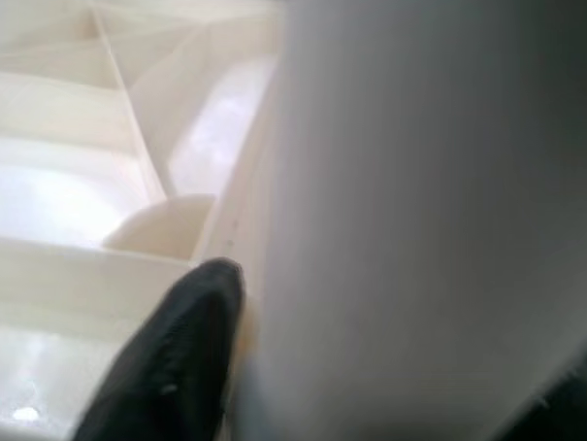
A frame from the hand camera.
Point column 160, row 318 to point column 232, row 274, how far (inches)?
0.9 inches
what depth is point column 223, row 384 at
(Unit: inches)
2.6 inches
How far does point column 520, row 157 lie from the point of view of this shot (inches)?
4.1 inches
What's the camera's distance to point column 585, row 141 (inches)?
3.9 inches
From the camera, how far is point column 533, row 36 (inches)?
3.8 inches
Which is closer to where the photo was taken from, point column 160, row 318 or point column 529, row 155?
Point column 160, row 318
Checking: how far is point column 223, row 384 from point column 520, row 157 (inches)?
3.7 inches
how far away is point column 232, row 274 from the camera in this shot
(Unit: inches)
3.8 inches
